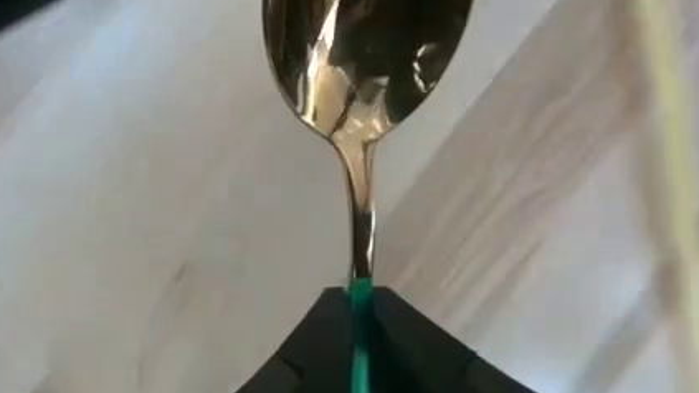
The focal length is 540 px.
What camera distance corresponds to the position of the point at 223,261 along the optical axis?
0.455ft

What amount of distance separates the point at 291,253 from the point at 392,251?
0.03 meters

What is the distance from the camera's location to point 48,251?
12.3 cm

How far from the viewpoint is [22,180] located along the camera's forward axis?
0.12 m

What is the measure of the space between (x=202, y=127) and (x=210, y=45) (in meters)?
0.02

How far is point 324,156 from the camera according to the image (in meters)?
0.15

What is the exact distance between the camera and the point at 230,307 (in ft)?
0.46

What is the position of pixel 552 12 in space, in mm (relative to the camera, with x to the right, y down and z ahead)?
(61, -55, 169)

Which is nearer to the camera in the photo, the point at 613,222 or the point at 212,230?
the point at 212,230

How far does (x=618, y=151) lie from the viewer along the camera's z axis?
0.604ft

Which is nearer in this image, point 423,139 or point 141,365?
point 141,365

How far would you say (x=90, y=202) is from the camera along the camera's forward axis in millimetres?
126

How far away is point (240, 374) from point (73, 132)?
7.6cm

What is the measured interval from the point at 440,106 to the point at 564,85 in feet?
0.14

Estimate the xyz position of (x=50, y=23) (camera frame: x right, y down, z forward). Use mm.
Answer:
(-69, -40, 120)

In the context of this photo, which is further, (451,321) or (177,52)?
(451,321)

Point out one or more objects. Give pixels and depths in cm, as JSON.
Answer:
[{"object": "shiny golden bowl", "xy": [375, 4], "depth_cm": 10.3}]

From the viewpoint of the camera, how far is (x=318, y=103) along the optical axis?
104 millimetres
